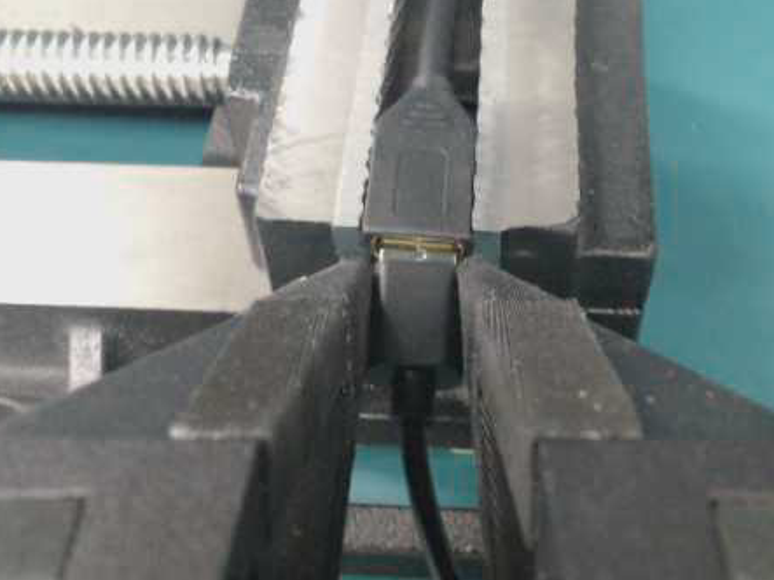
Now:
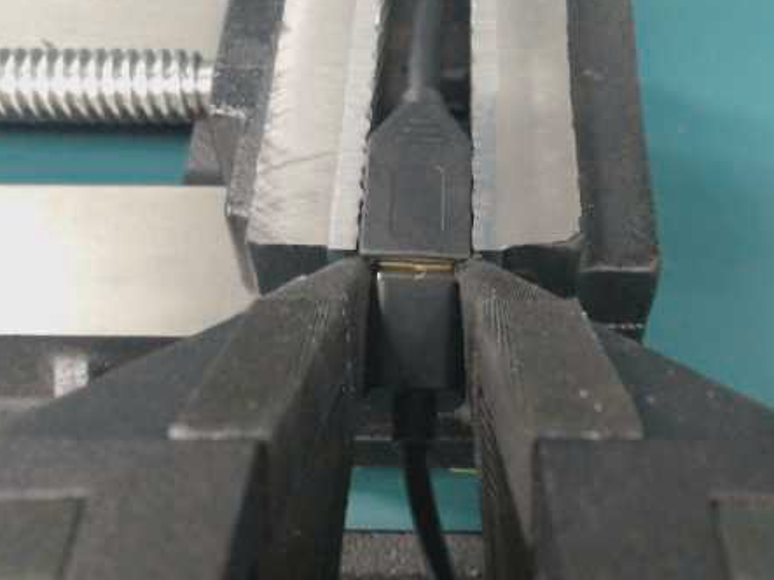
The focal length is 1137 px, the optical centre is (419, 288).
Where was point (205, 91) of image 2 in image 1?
[223, 75]
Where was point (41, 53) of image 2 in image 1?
[67, 35]
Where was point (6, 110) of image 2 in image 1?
[32, 90]
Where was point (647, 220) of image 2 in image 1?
[645, 208]
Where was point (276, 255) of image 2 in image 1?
[282, 231]
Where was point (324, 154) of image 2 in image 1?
[332, 136]
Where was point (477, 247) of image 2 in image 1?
[477, 227]
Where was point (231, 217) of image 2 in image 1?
[242, 194]
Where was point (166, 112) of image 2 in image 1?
[186, 95]
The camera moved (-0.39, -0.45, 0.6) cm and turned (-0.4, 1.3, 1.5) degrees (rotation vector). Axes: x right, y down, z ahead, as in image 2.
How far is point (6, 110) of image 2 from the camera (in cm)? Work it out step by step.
Match in image 1: (32, 90)
Lens distortion: small
Corrected for the turn = (32, 90) rotated by (0.4, -1.3, -1.5) degrees = (-3, 91)
Disparity in y = 91 − 110 = -19 px
Pixels from centre = 91 − 288 = -197 px
Depth = (focal length × move down − pixels from centre × move ahead) / disparity = (1137 × (-0.45) − (-197) × 0.6) / (-19) = (-511.65 − (-118.2)) / (-19) = -393.45 / (-19) = 20.7 cm
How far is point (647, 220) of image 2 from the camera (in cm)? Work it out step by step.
Match in image 1: (645, 208)
Lens distortion: small
Corrected for the turn = (645, 208) rotated by (0.4, -1.3, -1.5) degrees = (616, 195)
Disparity in x = 616 − 647 = -31 px
Pixels from centre = 616 − 419 = 197 px
Depth = (focal length × move right − pixels from centre × move ahead) / disparity = (1137 × (-0.39) − 197 × 0.6) / (-31) = (-443.43 − 118.2) / (-31) = -561.63 / (-31) = 18.1 cm
